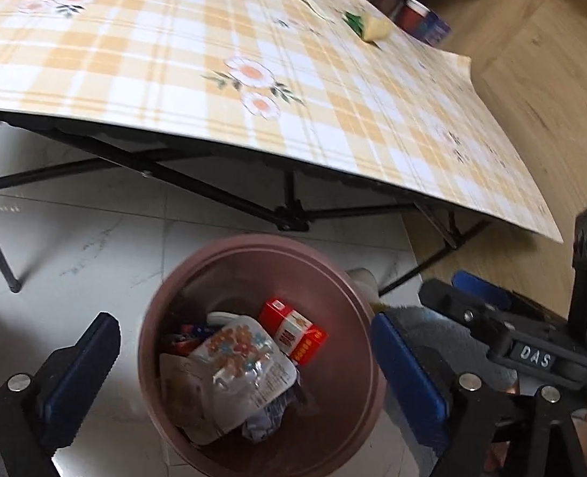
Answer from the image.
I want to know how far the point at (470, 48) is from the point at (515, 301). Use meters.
The vector from the point at (470, 48) to the point at (515, 301) has a length of 0.860m.

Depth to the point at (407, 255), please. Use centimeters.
Seen from the camera, the point at (407, 255) lies at a depth of 105.6cm.

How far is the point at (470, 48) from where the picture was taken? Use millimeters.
The point at (470, 48) sits 747mm from the camera.

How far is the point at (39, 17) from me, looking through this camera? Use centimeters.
The distance between the lens and the point at (39, 17) is 14.6cm.

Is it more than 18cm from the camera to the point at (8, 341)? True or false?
True

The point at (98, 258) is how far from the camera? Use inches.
The z-distance from the camera to the point at (98, 258) is 22.2in.

